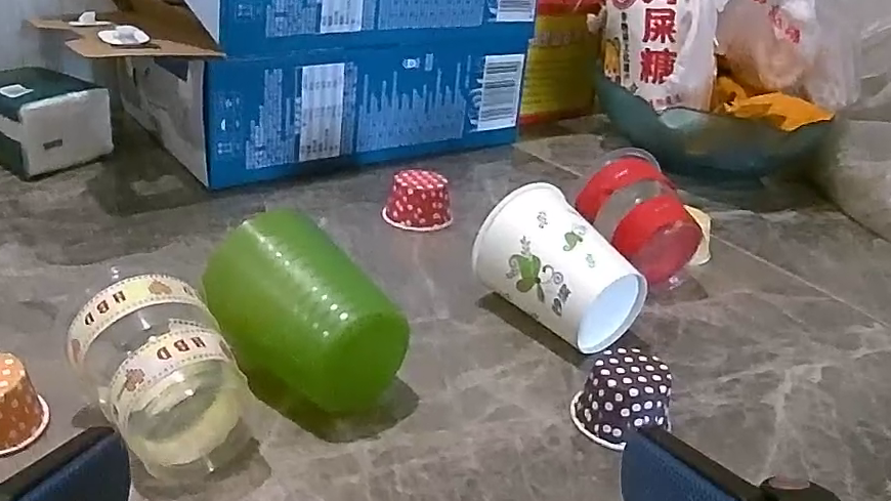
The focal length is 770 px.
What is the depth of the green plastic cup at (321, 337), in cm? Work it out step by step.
Physical size ≈ 10.1 cm
Edges: (224, 240), (380, 396)
Size in pixels = sqrt((380 - 224)^2 + (396 - 240)^2) = 221 px
Distance from the camera = focal length * physical size / size in pixels = 770 * 10.1 / 221 = 35.2 cm
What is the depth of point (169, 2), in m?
0.58
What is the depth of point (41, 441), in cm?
30.9
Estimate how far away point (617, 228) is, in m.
0.46
